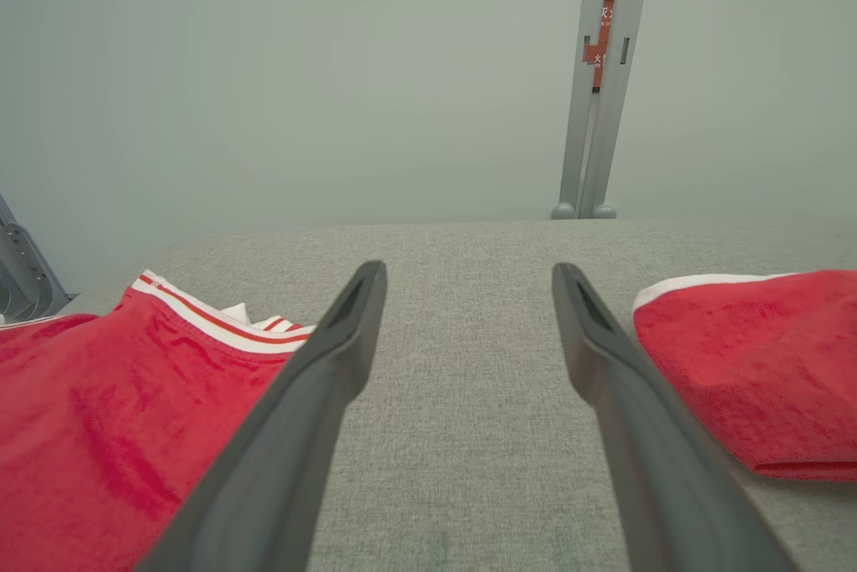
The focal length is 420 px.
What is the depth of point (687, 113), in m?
0.632
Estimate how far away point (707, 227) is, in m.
0.391
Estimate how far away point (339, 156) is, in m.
0.673
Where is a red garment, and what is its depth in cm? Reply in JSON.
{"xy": [831, 365], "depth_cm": 16.7}
